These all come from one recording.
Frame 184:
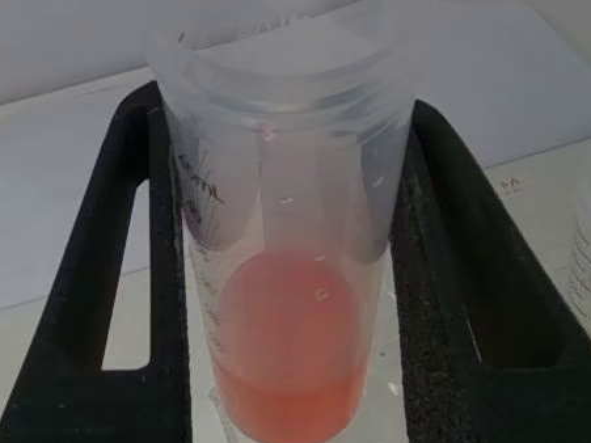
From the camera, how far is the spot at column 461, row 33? 411 millimetres
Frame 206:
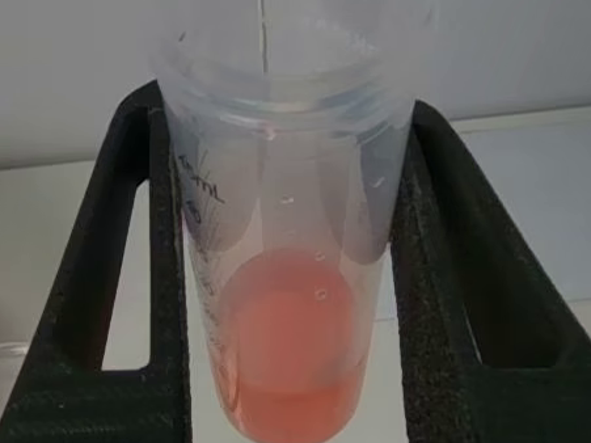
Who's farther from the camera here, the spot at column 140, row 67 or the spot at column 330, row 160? the spot at column 140, row 67
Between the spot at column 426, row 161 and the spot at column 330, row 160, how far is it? 17 millimetres
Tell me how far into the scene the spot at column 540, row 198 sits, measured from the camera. 420 millimetres
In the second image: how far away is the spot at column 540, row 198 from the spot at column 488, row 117 65 millimetres
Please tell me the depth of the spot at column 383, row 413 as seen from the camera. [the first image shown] 293 millimetres
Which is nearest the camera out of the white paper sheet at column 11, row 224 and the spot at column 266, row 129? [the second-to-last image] the spot at column 266, row 129
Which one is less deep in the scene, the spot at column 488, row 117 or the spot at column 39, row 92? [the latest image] the spot at column 39, row 92
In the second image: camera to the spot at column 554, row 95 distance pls 459 millimetres
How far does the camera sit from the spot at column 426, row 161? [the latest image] 113 millimetres
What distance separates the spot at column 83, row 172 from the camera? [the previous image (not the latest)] 360 millimetres
